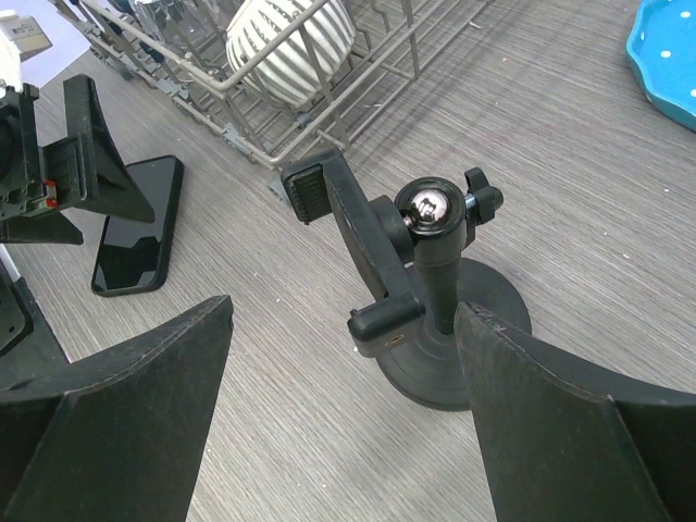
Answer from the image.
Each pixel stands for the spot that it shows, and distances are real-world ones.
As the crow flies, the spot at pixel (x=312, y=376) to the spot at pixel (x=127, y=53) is 34.2cm.
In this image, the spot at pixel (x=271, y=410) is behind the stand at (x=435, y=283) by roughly 11.5cm.
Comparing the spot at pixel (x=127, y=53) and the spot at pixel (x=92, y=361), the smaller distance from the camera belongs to the spot at pixel (x=92, y=361).
